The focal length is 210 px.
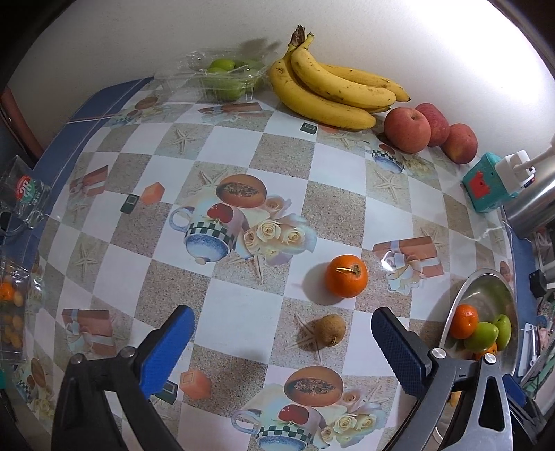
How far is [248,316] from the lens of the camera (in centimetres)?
17.0

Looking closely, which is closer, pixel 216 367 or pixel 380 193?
pixel 216 367

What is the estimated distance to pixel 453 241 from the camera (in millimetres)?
211

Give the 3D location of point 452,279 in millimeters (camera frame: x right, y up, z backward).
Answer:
(209, -43, -195)

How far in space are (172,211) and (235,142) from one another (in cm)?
11.0

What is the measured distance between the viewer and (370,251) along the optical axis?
0.648ft

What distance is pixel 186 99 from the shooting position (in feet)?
0.879

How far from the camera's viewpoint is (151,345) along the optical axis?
6.9 centimetres

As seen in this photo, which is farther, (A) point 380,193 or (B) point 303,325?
(A) point 380,193

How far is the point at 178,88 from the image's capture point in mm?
270

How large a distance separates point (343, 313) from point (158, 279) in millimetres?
172

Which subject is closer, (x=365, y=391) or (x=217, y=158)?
(x=365, y=391)

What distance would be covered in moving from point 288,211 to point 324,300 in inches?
3.56

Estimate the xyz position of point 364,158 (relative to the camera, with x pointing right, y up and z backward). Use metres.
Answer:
(0.105, 0.108, -0.238)

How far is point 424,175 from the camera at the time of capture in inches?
9.59

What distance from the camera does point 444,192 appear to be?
23.9 cm

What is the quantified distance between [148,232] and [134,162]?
0.112 metres
